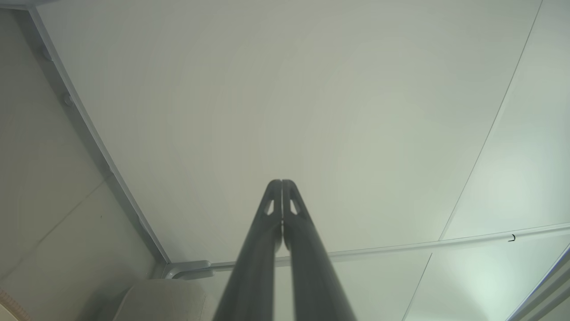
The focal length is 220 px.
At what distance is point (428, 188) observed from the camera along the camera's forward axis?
0.77m

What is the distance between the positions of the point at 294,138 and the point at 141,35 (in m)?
0.44

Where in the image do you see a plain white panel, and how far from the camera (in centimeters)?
(285, 89), 56.3 centimeters

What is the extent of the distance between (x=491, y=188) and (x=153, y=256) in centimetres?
139.5

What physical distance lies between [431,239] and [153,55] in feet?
3.87

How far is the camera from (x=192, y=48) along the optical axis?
497 mm

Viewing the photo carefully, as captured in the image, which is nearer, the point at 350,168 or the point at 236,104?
the point at 236,104

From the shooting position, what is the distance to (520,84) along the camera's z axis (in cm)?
57.6

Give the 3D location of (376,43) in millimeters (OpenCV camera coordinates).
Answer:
(222, -309, 517)

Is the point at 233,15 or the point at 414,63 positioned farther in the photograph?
the point at 414,63

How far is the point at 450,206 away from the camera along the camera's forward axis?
81.7 centimetres

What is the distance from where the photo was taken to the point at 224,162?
0.67 meters

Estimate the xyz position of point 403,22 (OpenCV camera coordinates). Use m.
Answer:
(0.278, -0.349, 0.495)

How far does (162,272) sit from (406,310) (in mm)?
1349

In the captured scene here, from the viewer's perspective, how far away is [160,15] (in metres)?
0.46

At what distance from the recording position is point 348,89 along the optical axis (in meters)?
0.57

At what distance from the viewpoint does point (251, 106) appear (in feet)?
1.91

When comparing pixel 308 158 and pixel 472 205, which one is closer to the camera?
pixel 308 158
